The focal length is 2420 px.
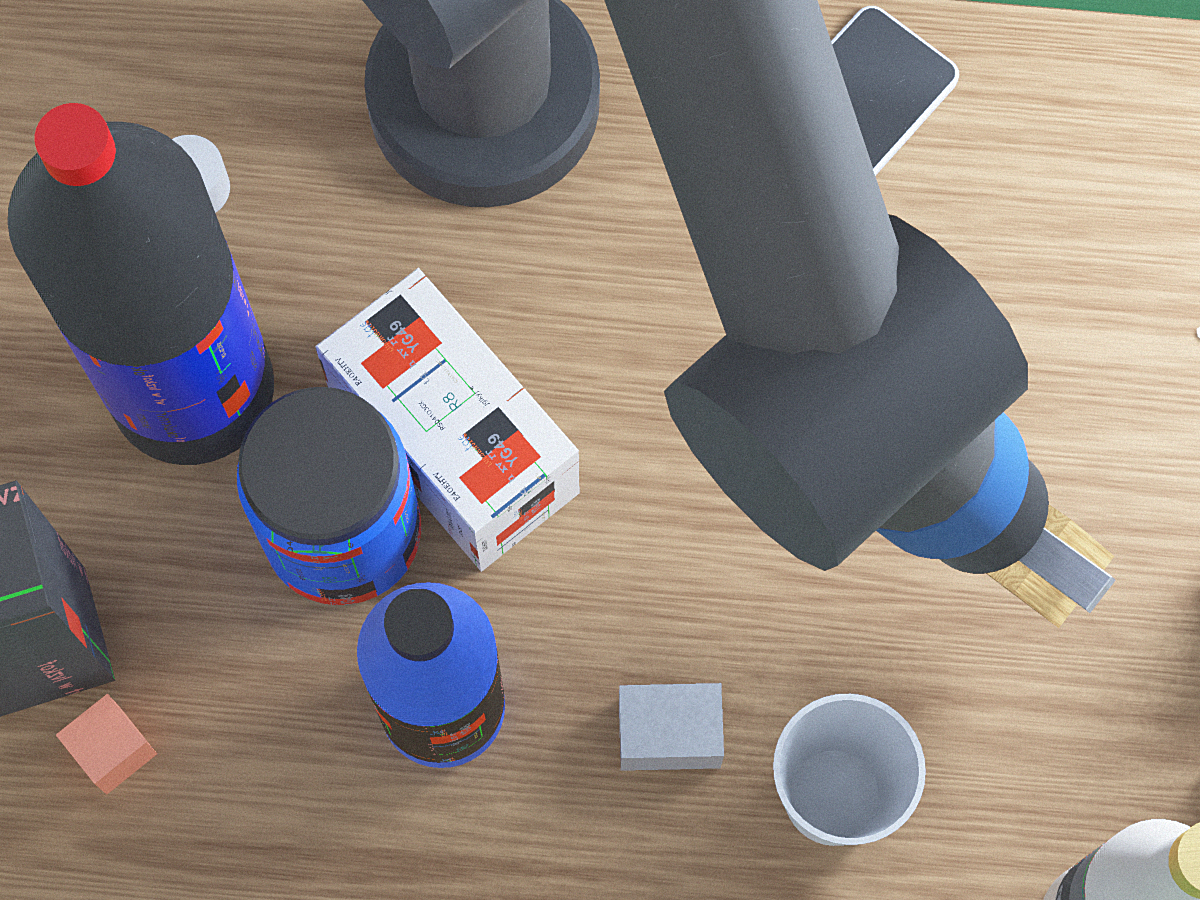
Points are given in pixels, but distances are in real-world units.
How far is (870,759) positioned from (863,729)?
0.031m

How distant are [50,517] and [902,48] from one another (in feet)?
1.728

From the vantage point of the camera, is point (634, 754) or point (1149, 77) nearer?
point (634, 754)

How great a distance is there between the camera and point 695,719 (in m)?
1.194

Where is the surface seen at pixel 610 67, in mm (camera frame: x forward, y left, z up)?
(1339, -6, 212)

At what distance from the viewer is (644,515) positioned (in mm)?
1261

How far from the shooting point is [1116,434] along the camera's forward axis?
1.276 m

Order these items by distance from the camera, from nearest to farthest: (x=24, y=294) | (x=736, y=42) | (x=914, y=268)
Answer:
1. (x=736, y=42)
2. (x=914, y=268)
3. (x=24, y=294)

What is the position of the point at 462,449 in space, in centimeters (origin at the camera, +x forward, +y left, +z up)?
(119.3, 6.8, 0.0)

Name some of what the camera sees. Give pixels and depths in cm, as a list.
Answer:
- cup [848,770]: 121.7 cm
- box [455,418]: 119.7 cm

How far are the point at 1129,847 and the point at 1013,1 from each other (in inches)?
29.11

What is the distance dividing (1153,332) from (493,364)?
0.361 m

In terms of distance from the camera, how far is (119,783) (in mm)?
1216

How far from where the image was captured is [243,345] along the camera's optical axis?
1183mm

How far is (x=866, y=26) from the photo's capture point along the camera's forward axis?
1338 millimetres

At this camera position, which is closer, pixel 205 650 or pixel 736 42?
pixel 736 42

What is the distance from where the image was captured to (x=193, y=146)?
4.241ft

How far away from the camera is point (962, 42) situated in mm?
1345
